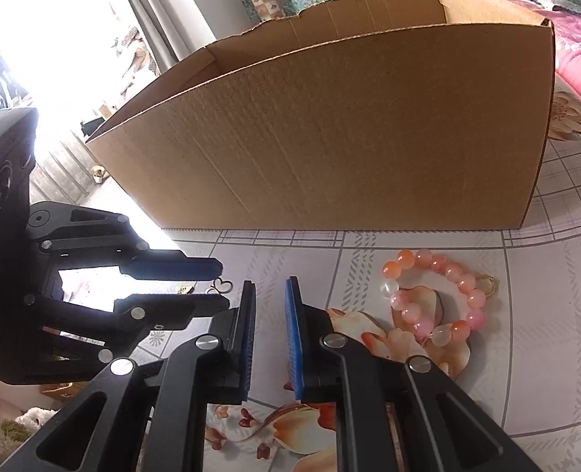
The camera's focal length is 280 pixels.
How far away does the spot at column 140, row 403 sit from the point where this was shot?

Approximately 6.0 cm.

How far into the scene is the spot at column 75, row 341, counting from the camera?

Depth: 9.3 cm.

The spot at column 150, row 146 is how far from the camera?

15.4 cm or so.

